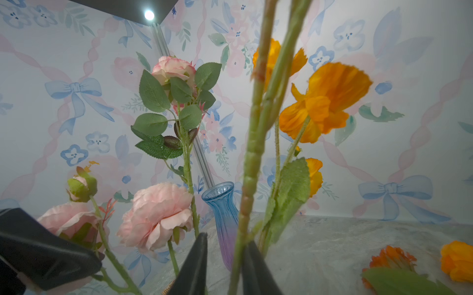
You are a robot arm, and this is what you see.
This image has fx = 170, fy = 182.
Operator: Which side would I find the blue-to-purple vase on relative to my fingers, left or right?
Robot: left
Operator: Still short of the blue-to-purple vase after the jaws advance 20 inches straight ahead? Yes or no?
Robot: no
